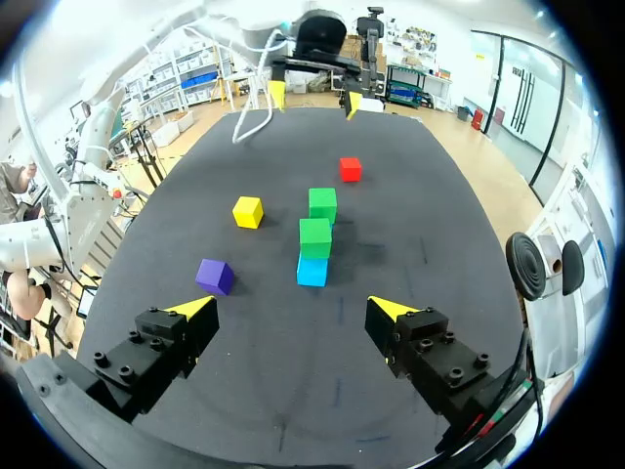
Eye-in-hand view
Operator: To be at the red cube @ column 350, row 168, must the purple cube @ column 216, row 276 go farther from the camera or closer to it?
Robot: farther
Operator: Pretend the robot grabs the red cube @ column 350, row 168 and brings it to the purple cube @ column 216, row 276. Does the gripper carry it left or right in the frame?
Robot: left
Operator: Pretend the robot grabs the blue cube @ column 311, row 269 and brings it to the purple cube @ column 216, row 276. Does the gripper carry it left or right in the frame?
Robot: left
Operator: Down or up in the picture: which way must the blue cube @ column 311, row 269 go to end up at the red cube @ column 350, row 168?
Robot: up
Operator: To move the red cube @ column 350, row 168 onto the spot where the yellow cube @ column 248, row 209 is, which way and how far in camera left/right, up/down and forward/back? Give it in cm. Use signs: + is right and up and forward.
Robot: [-14.8, -7.2, -5.6]
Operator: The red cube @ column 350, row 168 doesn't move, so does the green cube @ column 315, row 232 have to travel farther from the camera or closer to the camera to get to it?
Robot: farther
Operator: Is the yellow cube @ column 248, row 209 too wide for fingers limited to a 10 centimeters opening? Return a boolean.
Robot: False
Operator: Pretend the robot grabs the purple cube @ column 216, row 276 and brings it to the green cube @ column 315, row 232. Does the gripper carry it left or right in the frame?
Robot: right
